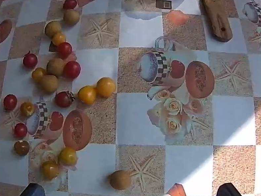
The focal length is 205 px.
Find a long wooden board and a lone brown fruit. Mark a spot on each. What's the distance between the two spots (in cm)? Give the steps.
Long wooden board: pixel (214, 10), depth ~ 25.3 cm
Lone brown fruit: pixel (120, 179), depth ~ 22.8 cm
Gap across the image ~ 27.3 cm
Depth gap = 25.3 - 22.8 = 2.5 cm
Total distance = sqrt(gap across the image**2 + depth gap**2) = sqrt(27.3**2 + 2.5**2) = 27.4 cm
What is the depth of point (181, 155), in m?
0.243
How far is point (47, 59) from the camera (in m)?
0.271
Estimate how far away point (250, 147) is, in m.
0.233
